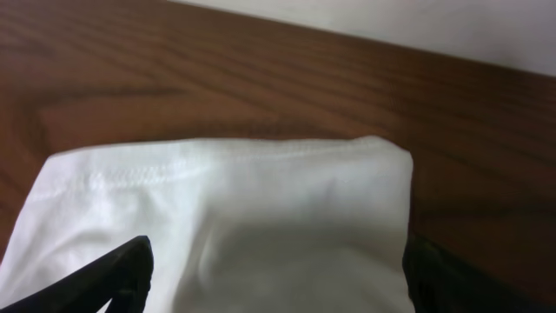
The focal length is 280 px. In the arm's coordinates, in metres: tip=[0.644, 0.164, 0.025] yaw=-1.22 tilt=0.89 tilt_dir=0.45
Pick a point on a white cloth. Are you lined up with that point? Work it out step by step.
White cloth: at (271, 217)
Where the gripper would land if lowered vertically: (283, 266)
Error right in the picture ≈ -0.005 m
Error up in the picture ≈ 0.021 m
Picture right, in the arm's axes = (cos(yaw), sin(yaw)) = (cos(-1.22), sin(-1.22)) = (0.344, -0.939)
Picture up, in the arm's axes = (-sin(yaw), cos(yaw)) = (0.939, 0.344)
Move = error right × picture right + error up × picture up = -0.005 × (0.344, -0.939) + 0.021 × (0.939, 0.344) = (0.018, 0.012) m
New position = tip + move = (0.644, 0.164) + (0.018, 0.012) = (0.662, 0.176) m
Length of the move = √(0.018² + 0.012²) = 0.022 m
Lined up (within 0.02 m)? 0.022 ≥ 0.02, so no
